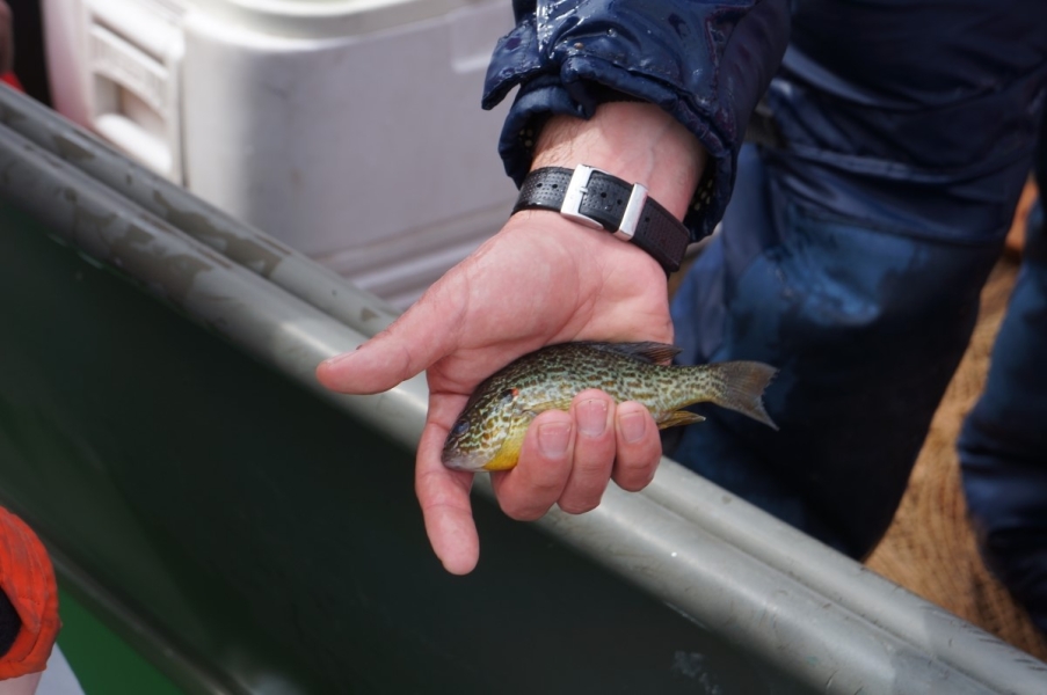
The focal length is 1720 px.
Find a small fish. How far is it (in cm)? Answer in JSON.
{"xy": [600, 371], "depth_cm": 61.2}
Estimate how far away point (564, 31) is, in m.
0.62
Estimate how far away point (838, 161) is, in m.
0.83
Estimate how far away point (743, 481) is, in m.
0.92
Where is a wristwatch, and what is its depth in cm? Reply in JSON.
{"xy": [608, 209], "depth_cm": 63.3}
